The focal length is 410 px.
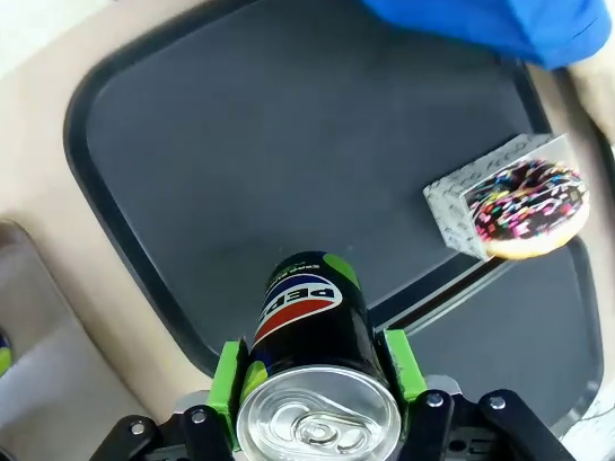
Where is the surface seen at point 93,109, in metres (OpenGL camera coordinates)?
(-0.145, 0.082, -0.243)

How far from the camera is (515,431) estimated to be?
8.3 cm

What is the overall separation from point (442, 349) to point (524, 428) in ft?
0.83

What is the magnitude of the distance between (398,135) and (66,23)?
260 mm

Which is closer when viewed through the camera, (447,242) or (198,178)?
(198,178)

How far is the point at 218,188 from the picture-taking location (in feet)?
0.88

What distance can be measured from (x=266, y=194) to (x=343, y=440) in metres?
0.19

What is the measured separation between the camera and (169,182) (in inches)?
10.27

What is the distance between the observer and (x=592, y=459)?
647mm

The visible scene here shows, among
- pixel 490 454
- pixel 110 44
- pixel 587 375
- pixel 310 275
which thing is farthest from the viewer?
pixel 587 375

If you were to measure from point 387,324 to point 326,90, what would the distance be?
17.9 cm

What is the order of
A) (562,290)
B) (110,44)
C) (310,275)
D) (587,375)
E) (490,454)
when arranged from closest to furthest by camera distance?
(490,454), (310,275), (110,44), (562,290), (587,375)

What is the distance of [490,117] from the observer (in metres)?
0.29

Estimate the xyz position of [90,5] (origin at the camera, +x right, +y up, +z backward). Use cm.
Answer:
(-15.7, 16.5, -23.7)

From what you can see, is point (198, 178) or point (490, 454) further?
point (198, 178)

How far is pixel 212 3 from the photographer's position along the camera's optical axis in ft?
0.80

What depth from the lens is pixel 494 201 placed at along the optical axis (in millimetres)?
242

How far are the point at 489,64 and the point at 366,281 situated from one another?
19.9 centimetres

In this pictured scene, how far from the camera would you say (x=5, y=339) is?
0.25 metres

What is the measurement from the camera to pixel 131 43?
236mm

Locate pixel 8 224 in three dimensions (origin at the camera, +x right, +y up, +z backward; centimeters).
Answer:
(-20.2, 0.4, -22.5)

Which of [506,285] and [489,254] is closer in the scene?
[489,254]

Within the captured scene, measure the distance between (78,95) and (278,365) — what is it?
0.23 m
